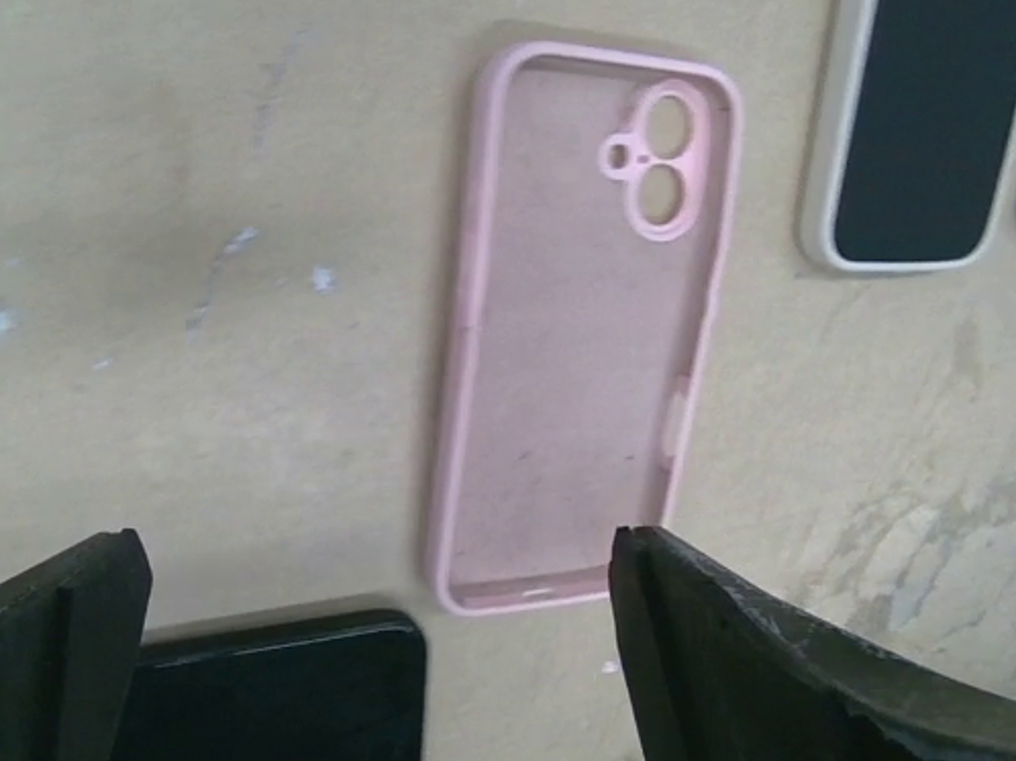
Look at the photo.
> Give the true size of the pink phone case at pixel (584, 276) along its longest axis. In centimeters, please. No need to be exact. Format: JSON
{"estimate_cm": 16}
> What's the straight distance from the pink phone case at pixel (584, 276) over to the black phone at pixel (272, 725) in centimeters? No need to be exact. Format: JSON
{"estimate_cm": 15}
